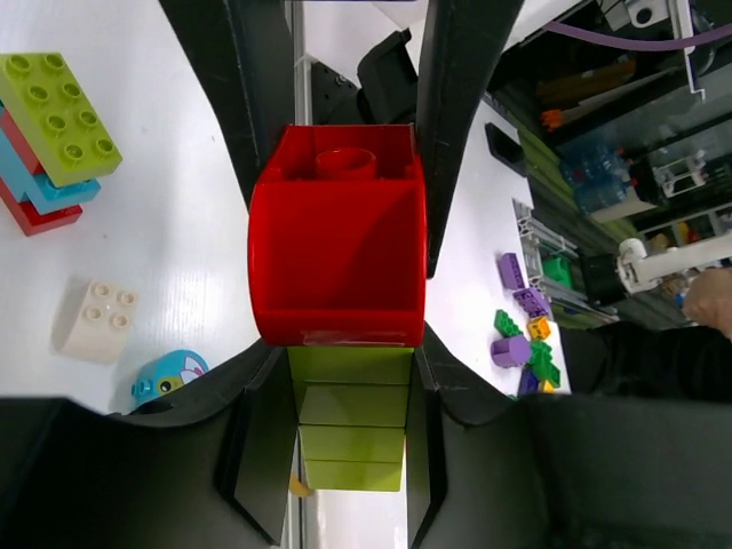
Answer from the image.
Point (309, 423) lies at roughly 0.136 m from the camera.
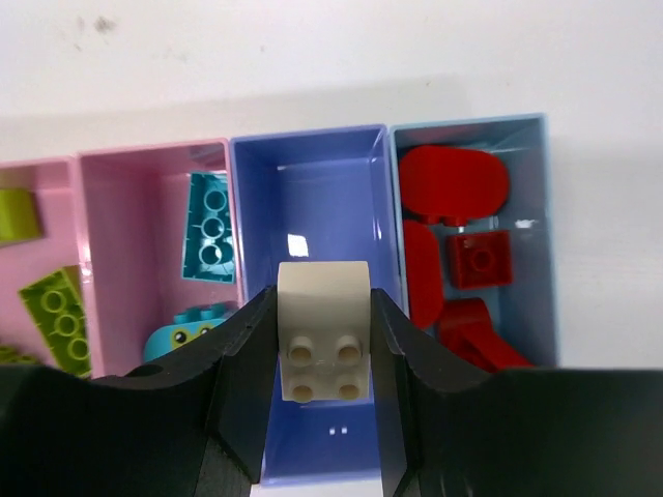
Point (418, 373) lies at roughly 0.073 m from the camera.
